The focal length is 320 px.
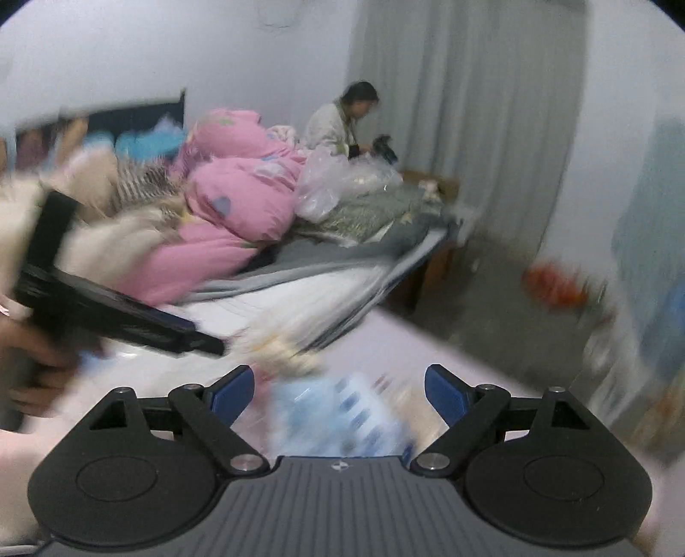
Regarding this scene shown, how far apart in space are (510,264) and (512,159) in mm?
903

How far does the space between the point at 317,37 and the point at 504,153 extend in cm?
207.2

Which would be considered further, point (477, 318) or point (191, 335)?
point (477, 318)

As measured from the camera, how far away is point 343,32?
2255 millimetres

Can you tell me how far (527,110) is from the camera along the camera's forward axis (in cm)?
199.5

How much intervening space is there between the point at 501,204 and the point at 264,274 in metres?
2.514

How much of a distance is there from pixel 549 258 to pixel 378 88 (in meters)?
2.266

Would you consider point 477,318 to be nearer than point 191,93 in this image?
Yes

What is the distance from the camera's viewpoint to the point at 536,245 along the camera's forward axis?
7.744 ft

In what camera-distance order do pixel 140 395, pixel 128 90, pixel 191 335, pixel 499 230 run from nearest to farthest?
pixel 191 335, pixel 140 395, pixel 128 90, pixel 499 230

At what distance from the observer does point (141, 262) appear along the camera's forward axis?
41.5 centimetres

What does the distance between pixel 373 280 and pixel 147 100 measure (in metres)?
2.196

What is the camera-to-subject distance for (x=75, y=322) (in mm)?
165

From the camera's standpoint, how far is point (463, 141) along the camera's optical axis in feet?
8.054

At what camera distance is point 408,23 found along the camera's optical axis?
2.239 metres

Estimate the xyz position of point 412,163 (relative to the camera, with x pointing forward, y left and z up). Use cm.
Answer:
(281.8, -69.2, 121.8)

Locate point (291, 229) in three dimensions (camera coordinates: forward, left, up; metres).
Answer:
(0.772, 0.120, 0.154)

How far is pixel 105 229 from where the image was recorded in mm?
390

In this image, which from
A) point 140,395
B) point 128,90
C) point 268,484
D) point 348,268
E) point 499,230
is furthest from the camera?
point 499,230

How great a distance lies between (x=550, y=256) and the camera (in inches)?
87.00

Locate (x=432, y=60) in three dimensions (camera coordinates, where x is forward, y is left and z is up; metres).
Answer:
(2.300, -0.857, 2.146)

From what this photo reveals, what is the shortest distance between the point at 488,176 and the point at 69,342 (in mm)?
2894

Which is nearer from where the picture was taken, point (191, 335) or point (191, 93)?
point (191, 335)
